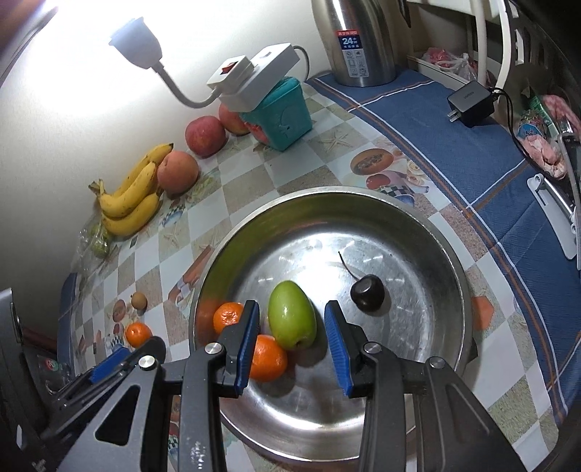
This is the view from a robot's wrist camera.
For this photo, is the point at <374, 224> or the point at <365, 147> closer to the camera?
point at <374, 224>

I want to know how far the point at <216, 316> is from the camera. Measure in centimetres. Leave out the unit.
18.6

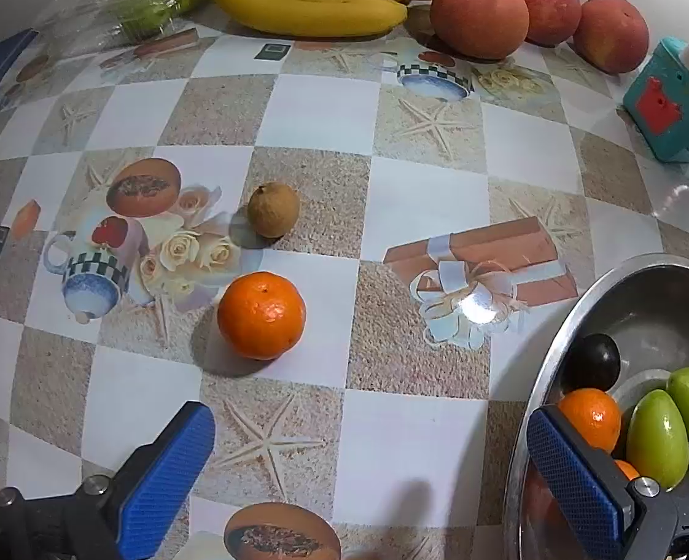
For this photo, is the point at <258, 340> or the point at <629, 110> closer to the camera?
point at <258, 340>

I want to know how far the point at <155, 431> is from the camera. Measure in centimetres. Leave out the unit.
15.3

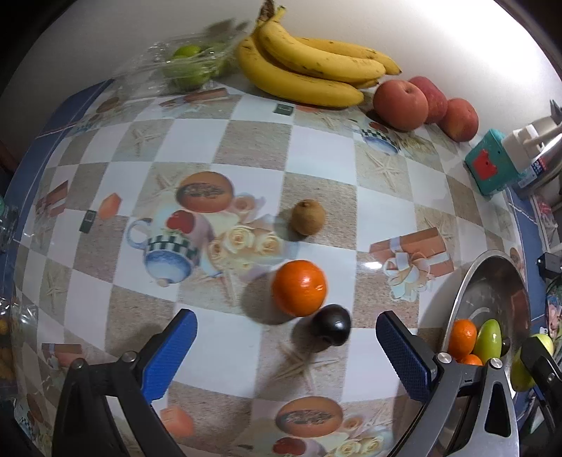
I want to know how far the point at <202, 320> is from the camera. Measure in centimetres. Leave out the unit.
14.2

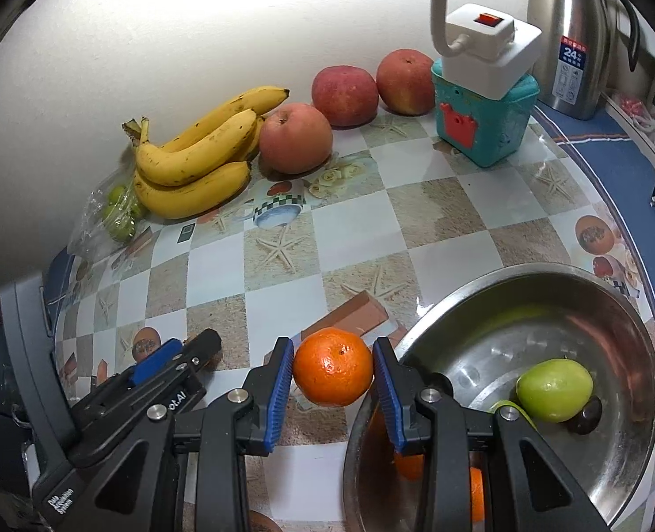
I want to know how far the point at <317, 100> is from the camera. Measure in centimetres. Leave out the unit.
25.4

